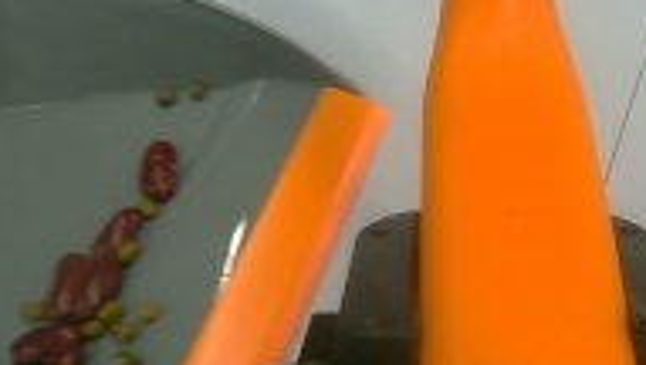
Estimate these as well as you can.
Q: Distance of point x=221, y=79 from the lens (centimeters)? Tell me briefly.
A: The distance from the camera to point x=221, y=79 is 20.2 cm.
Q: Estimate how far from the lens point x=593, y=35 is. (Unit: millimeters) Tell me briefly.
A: Point x=593, y=35 lies at roughly 189 mm from the camera.
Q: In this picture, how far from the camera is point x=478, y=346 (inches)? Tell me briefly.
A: The distance between the lens and point x=478, y=346 is 3.0 in.
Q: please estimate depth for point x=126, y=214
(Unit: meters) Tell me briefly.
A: The distance from the camera to point x=126, y=214 is 0.179 m.
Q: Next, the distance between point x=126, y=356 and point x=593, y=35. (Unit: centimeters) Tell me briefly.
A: The vector from point x=126, y=356 to point x=593, y=35 has a length of 13.9 cm.
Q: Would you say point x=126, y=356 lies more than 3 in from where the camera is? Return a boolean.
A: True
